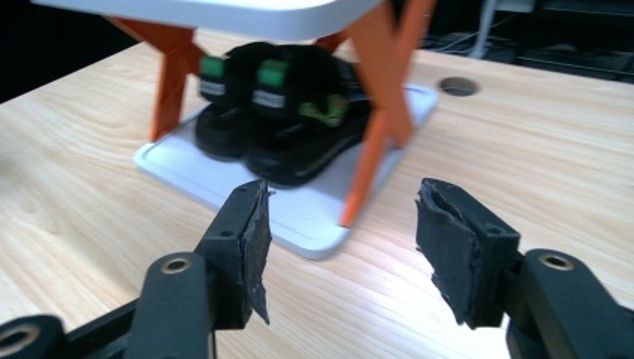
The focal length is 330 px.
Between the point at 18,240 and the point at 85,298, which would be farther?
the point at 18,240

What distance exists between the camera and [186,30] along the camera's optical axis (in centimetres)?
33.0

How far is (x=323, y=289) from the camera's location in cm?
22.7

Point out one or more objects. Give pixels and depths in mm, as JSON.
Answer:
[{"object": "sandals", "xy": [277, 112], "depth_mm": 278}]

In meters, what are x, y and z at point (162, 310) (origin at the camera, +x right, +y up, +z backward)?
(-0.026, -0.022, -0.054)

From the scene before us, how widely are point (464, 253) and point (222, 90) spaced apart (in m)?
0.290

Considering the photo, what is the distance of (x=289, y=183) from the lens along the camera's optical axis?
11.07 inches

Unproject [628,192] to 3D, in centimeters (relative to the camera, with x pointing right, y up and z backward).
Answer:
(25.9, -1.1, -26.8)

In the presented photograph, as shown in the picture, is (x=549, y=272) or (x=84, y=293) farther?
(x=84, y=293)

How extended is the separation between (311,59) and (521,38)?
6.067 ft

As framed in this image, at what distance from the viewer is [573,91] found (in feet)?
1.235

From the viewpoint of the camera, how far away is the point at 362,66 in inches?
7.58

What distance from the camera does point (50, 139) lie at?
0.388 m

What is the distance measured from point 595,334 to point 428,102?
346 millimetres

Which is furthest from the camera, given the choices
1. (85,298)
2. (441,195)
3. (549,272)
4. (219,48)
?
(219,48)

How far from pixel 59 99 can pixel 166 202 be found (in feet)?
1.028

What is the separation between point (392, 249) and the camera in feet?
0.807

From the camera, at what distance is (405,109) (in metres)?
0.271
